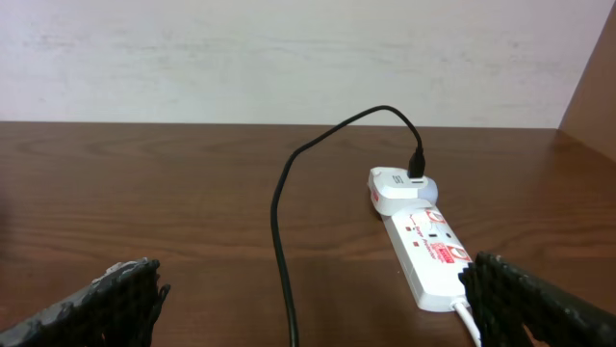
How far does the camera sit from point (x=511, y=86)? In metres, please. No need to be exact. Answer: The camera is 0.60m from point (x=511, y=86).
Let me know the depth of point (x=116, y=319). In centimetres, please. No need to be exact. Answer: 7cm, roughly.
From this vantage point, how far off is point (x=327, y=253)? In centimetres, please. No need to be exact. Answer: Its depth is about 33cm.
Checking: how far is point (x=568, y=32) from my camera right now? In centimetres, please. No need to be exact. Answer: It's roughly 55cm from the lens.
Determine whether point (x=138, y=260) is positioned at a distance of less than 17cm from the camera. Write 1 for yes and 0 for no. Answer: 0
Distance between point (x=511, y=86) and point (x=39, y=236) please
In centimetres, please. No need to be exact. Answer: It comes to 77cm.
